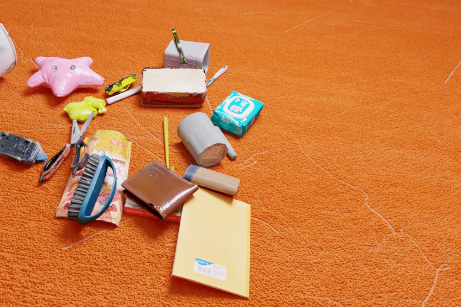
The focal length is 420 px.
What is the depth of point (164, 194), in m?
0.82
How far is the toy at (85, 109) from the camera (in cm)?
104.7
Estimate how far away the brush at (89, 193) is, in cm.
80.4
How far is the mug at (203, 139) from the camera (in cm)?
96.9
